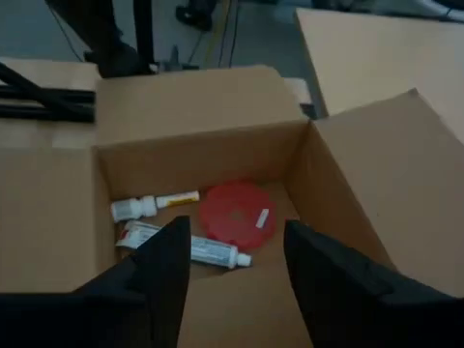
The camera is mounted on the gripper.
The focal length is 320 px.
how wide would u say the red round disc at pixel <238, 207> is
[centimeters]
12.4
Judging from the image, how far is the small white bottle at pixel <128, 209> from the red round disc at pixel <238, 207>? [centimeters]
17.8
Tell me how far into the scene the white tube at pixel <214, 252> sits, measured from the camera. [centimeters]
46.4
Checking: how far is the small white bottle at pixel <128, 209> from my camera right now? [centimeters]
50.1
